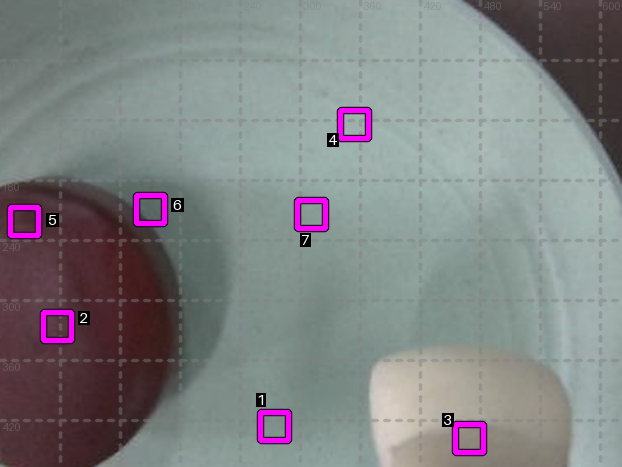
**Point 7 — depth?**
19.8 cm

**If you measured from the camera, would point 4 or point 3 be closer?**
Point 3

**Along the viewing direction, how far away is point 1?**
20.3 cm

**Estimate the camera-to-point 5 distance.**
18.0 cm

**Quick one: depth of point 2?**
17.8 cm

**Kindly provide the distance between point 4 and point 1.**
7.8 cm

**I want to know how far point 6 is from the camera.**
20.0 cm

